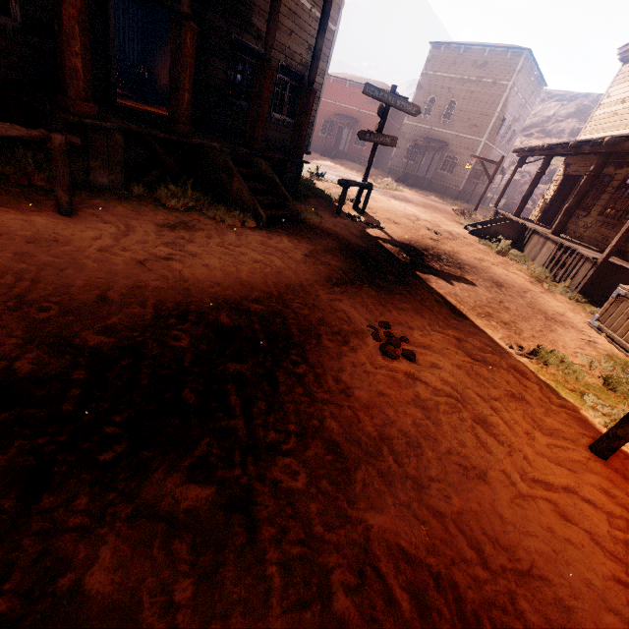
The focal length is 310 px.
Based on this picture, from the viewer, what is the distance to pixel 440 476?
6.86ft

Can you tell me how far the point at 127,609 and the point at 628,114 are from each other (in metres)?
18.2

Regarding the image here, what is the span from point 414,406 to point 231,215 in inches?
183

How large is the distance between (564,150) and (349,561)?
14.3 m

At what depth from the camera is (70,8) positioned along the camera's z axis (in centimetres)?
395

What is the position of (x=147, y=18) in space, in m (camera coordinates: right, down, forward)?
(-8.45, -15.03, 15.95)

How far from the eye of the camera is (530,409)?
306 centimetres

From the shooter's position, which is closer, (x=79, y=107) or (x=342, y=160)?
(x=79, y=107)

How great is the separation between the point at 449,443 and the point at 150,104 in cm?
1469

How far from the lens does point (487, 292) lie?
6172 mm

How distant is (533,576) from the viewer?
170 centimetres

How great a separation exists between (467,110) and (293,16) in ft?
76.8

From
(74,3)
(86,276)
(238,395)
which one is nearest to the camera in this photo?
(238,395)

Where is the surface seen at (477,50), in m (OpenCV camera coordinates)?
(13.20, -21.42, 25.53)

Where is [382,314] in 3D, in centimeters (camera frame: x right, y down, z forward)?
(87, 1, 399)

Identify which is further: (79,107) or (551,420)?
(79,107)

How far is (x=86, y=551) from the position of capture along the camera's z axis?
4.24ft

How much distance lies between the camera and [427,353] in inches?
135

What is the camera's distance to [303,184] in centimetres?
1123

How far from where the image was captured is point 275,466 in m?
1.84

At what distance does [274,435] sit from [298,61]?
12.7 metres

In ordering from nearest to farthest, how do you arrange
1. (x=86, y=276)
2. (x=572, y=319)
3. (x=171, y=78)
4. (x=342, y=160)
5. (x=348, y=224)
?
1. (x=86, y=276)
2. (x=171, y=78)
3. (x=572, y=319)
4. (x=348, y=224)
5. (x=342, y=160)

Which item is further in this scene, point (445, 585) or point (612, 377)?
point (612, 377)
